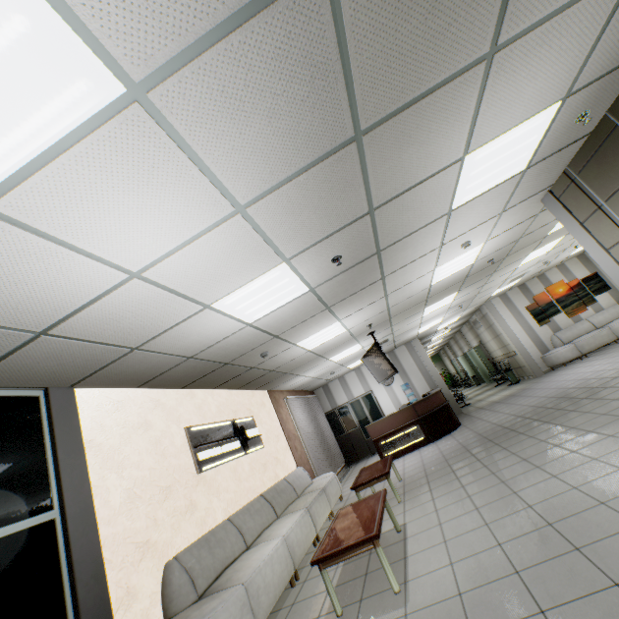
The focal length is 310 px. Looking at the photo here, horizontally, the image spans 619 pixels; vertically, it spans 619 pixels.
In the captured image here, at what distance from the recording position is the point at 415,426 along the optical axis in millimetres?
9394

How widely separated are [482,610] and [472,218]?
4249mm

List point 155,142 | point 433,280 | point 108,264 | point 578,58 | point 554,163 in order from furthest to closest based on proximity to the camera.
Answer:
point 433,280, point 554,163, point 578,58, point 108,264, point 155,142

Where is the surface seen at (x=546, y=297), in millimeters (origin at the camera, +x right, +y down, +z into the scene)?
(9226, -484, 12244)

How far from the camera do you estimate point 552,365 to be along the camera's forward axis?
11.4 metres

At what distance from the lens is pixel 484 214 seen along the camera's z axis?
179 inches

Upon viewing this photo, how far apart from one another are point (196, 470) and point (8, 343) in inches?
131

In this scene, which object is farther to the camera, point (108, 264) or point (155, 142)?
point (108, 264)

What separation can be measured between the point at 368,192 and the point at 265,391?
23.8 feet

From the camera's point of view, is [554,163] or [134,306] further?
[554,163]

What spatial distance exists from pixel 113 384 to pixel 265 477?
13.1 feet

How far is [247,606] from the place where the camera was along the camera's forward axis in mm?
3297

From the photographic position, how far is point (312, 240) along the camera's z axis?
3.17 m

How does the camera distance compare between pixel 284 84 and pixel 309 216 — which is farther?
pixel 309 216

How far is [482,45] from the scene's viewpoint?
2026mm

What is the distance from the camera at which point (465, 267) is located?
21.9 ft

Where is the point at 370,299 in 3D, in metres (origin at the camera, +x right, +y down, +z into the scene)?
(1.12, -0.19, 5.74)

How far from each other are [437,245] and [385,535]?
4.30m

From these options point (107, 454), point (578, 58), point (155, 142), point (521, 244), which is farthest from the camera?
point (521, 244)

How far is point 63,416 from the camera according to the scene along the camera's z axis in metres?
3.46

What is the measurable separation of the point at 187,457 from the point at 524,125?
19.6ft

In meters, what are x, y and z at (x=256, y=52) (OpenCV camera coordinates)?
(-0.25, -1.24, 1.51)

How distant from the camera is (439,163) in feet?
9.70
